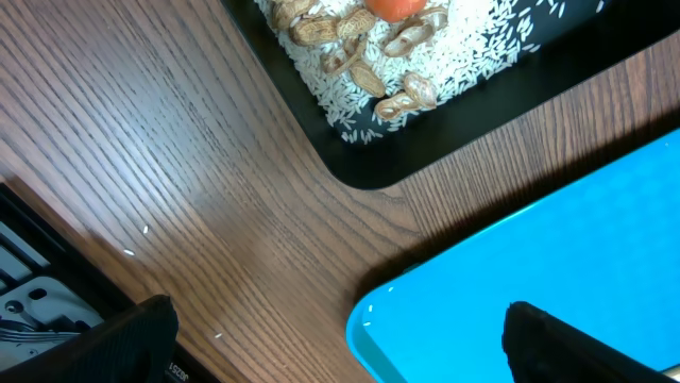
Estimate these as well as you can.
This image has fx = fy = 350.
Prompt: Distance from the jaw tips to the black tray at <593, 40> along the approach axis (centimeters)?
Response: Roughly 11.7 cm ahead of the tips.

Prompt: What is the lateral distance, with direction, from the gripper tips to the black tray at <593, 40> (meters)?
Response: Something like 0.127 m right.

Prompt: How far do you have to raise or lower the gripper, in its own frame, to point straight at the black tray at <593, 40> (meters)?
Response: The gripper should go 0.065 m up.

